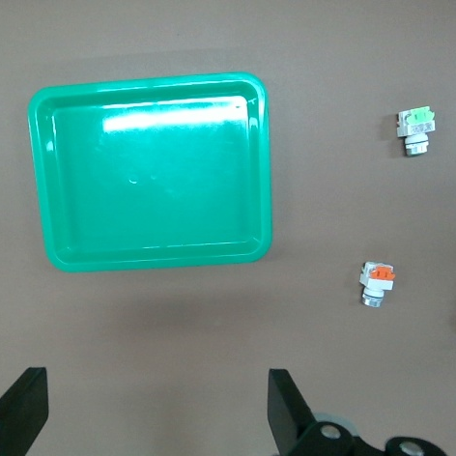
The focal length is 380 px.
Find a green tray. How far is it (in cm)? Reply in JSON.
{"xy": [153, 166], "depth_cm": 55.4}
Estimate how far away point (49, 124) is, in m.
0.539
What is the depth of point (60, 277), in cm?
58.9
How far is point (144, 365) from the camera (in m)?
0.611
